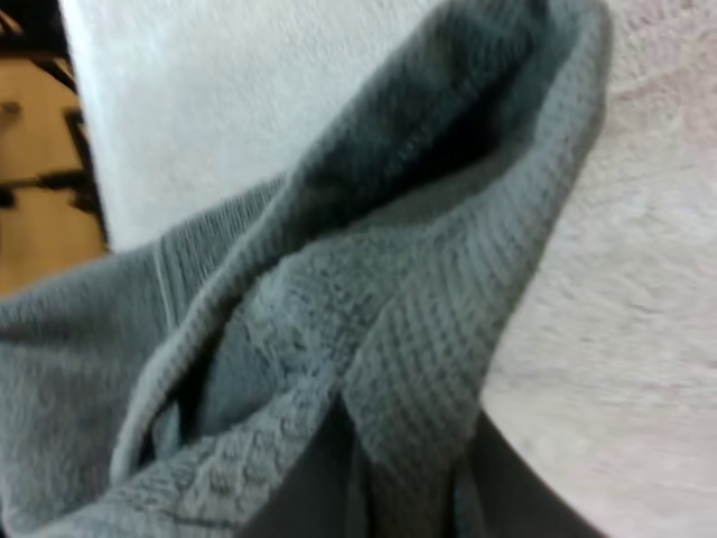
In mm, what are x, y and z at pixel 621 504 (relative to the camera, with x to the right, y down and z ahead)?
(111, 98, 299)

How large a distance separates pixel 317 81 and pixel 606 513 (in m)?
0.268

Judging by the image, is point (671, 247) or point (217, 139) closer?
point (671, 247)

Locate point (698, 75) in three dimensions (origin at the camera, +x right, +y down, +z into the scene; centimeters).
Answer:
(11.6, -7.2, 24.1)

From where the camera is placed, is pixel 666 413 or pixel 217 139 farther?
pixel 217 139

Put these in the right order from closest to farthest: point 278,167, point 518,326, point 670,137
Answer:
point 670,137, point 518,326, point 278,167

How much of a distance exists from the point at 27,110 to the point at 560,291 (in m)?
2.049

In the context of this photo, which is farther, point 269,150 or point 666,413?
point 269,150

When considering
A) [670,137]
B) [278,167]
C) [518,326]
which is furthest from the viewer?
[278,167]

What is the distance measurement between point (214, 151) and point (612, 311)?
12.00 inches

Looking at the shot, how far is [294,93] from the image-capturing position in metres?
0.406

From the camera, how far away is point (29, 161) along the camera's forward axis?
202.8 centimetres

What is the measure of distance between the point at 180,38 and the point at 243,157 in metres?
0.105

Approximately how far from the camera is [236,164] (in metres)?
0.464

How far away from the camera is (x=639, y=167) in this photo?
0.864ft

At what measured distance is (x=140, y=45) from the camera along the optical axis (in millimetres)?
527

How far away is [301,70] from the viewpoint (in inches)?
15.61

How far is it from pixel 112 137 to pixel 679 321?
0.490 meters

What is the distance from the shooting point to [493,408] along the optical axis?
34.1 cm

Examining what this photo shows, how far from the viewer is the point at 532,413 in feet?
1.061

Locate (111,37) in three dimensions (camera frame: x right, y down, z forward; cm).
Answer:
(-20.8, -19.7, 56.0)

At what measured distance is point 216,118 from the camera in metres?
0.471

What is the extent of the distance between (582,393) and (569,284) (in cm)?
4.9
